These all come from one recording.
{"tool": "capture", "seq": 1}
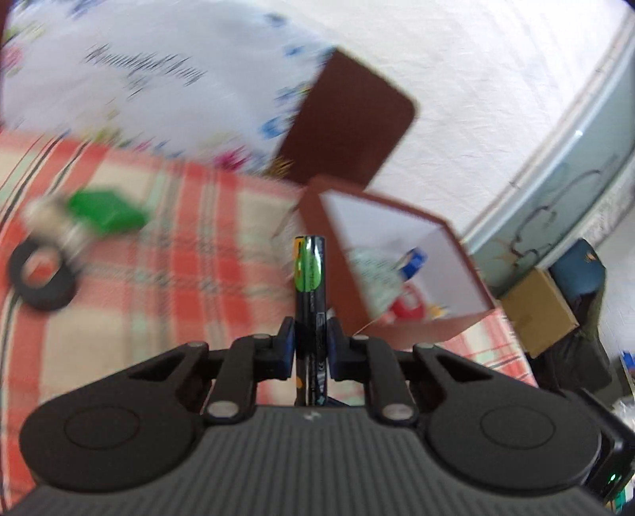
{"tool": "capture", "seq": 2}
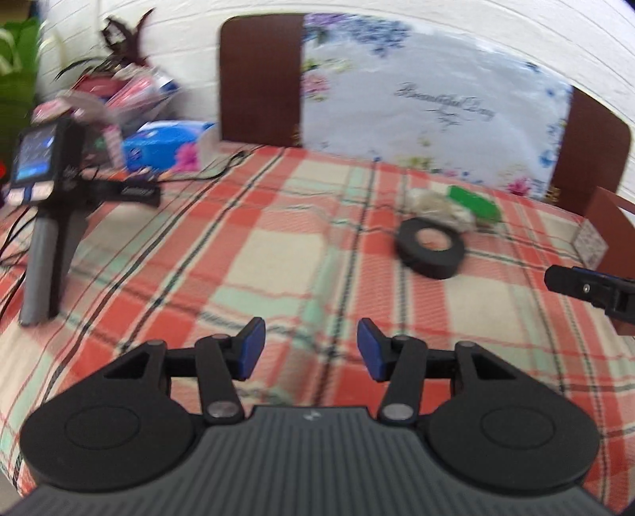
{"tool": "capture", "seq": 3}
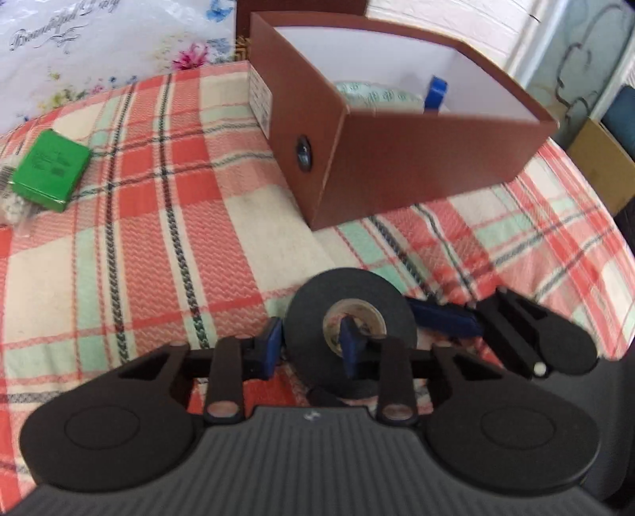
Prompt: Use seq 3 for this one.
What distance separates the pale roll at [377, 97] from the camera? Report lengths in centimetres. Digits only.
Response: 26.7

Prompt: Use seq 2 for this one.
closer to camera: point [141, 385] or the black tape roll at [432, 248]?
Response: point [141, 385]

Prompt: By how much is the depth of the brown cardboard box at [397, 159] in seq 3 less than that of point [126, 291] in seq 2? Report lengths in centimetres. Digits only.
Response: 5.1

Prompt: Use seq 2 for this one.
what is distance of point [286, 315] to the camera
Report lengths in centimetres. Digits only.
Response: 21.1

